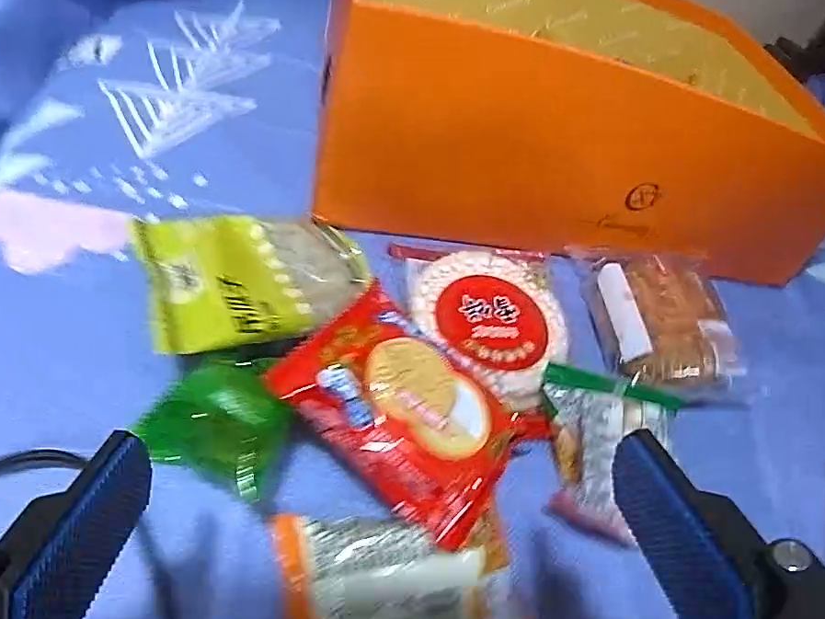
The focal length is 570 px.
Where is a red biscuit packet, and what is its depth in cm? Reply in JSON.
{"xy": [417, 427], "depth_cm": 16.9}
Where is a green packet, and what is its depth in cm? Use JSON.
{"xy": [228, 281], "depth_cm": 20.5}
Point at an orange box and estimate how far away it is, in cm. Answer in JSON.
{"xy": [524, 95], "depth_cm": 21.8}
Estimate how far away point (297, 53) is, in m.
0.390
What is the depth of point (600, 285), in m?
0.264
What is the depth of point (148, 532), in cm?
16.4
